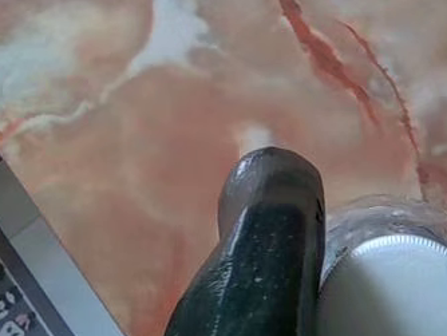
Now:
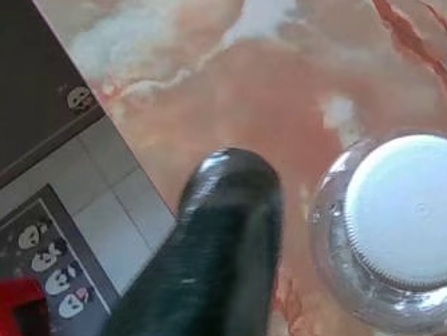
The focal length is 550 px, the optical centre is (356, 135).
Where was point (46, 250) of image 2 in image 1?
out of view
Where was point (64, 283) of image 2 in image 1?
[3, 310]
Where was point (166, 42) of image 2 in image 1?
[66, 71]
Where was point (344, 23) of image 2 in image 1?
[260, 47]
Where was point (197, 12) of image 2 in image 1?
[100, 38]
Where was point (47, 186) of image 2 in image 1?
out of view
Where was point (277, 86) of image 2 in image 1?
[188, 117]
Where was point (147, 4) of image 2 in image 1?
[45, 30]
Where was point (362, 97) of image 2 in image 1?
[279, 126]
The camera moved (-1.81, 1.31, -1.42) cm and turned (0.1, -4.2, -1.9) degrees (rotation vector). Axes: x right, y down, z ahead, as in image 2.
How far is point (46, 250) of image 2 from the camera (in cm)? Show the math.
Same point in image 1: out of view, so can't triangulate
Estimated depth ≈ 101.2 cm
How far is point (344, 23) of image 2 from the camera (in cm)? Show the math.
Same point in image 1: (260, 47)
Lens distortion: small
With the camera's turn undone = (260, 47) rotated by (-0.1, 4.2, 1.9) degrees = (304, 46)
Disparity in x = 304 − 344 = -40 px
Pixels from centre = 304 − 356 = -52 px
Depth = (focal length × move right − pixels from centre × move ahead) ÷ disparity = (550 × (-1.81) − (-52) × (-1.42)) ÷ (-40) = (-995.5 − 73.84) ÷ (-40) = -1069.34 ÷ (-40) = 26.7 cm
